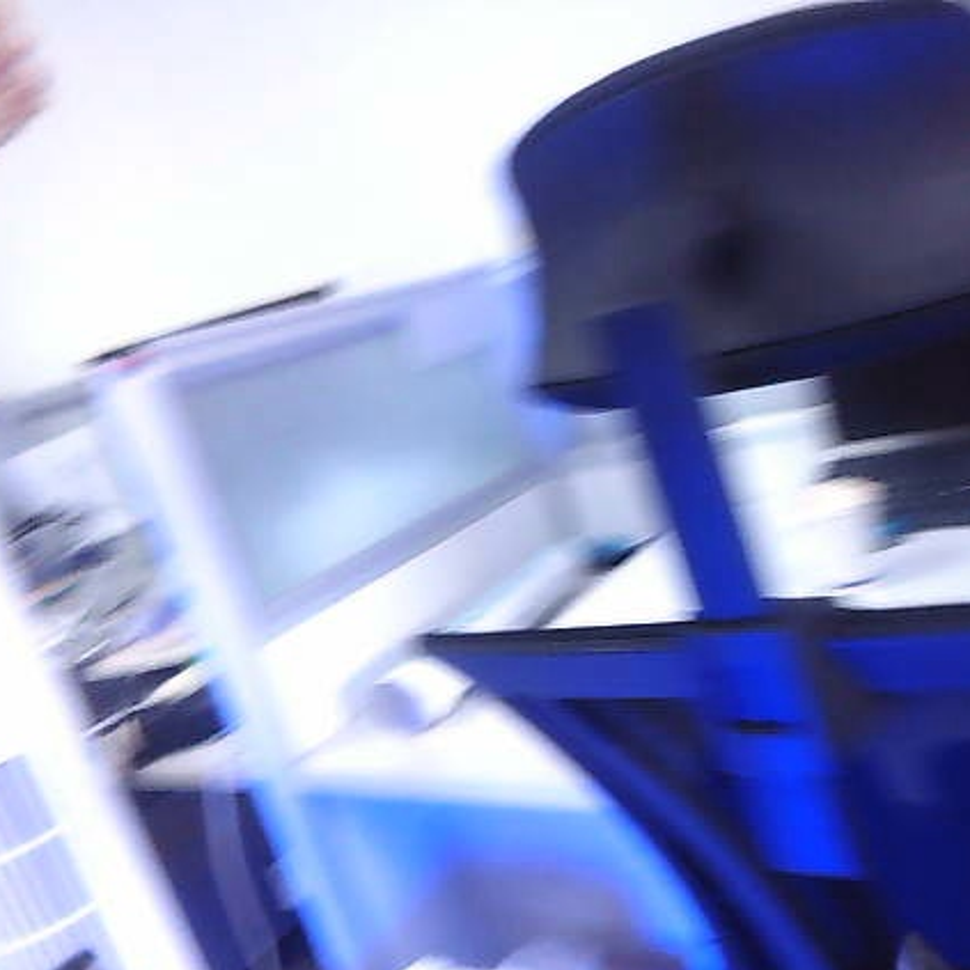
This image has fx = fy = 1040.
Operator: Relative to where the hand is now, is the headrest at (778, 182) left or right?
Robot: right
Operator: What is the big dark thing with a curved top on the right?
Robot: The back of a chair
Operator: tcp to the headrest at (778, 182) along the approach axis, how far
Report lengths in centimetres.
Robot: 36.8
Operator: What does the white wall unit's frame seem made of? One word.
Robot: Unclear
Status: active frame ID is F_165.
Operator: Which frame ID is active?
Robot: The active frame ID is F_165.
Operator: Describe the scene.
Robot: This is a tilted, blurry view of what looks like a cluttered indoor workspace. A dark chair with a blue tint fills the right side, in front of a white surface with assorted items on it. A white-framed panel stands to the left, with a bright, plain background above.
